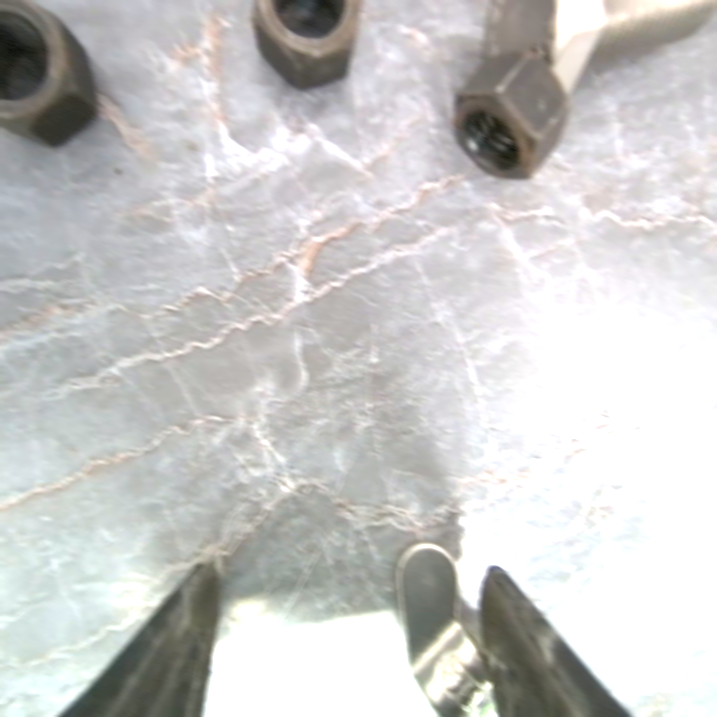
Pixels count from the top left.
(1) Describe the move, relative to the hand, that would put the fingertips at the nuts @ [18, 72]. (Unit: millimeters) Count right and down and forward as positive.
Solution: (-65, -99, +34)
